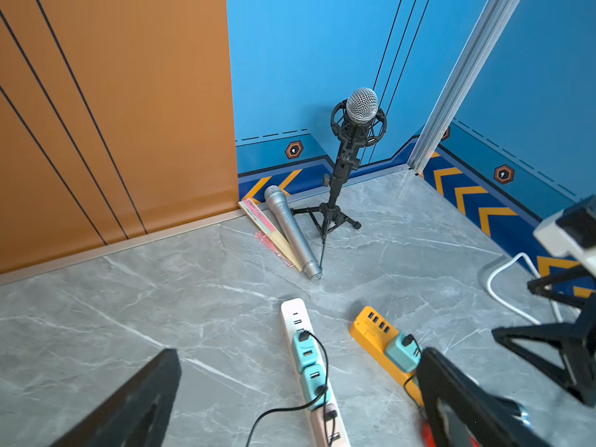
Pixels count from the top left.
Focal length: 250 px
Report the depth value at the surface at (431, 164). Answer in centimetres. 80 cm
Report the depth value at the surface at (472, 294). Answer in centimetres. 51 cm
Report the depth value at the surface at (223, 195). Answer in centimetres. 56 cm
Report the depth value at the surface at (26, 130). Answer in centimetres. 33 cm
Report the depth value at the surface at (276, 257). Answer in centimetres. 51 cm
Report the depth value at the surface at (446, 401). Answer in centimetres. 8 cm
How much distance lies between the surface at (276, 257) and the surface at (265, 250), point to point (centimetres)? 3 cm
